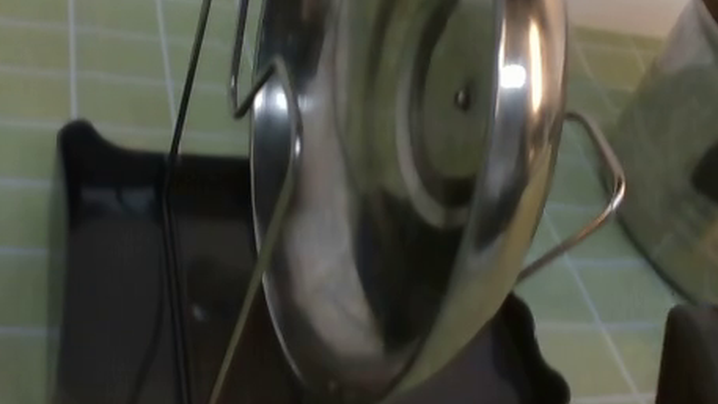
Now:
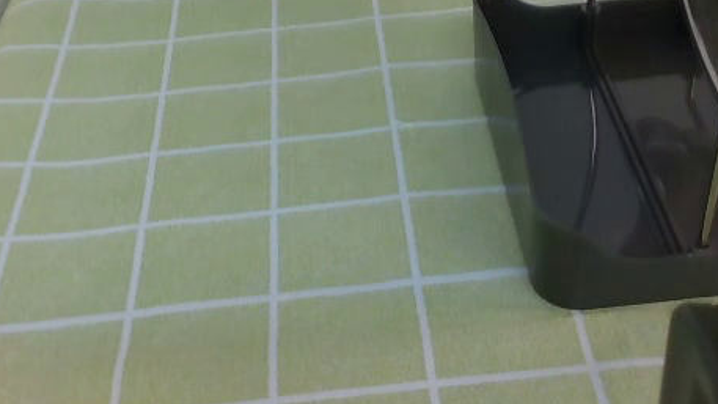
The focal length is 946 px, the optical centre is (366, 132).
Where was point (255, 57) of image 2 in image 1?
out of view
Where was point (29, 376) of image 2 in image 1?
out of view
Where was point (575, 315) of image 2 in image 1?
out of view
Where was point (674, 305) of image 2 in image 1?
out of view
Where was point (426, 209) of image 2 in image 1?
out of view
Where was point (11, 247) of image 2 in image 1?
out of view
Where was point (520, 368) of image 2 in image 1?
out of view
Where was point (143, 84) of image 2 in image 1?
out of view
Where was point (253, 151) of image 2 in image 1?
out of view
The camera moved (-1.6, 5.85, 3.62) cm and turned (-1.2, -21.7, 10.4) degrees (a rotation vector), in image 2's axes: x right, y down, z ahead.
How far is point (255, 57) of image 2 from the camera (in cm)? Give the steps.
Match in image 1: out of view, so can't triangulate
Depth: about 45.0 cm
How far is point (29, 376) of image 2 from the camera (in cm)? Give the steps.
Match in image 1: out of view, so can't triangulate
Depth: about 31.5 cm
